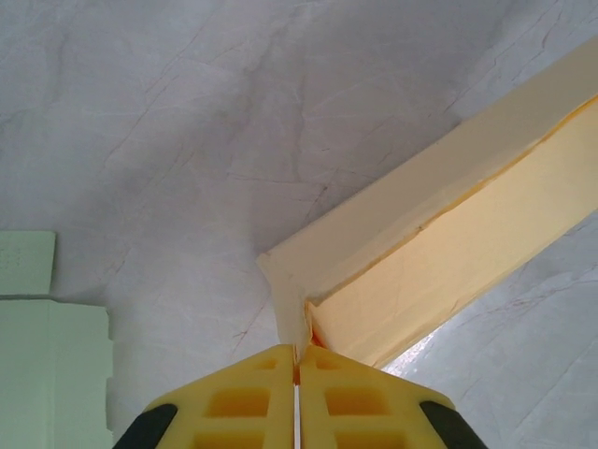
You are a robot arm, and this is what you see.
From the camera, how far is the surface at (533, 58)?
9.2 in.
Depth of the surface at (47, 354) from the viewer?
7.9 in.
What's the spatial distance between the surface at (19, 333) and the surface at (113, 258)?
2.5 in.
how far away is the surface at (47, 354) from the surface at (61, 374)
0.5 in.
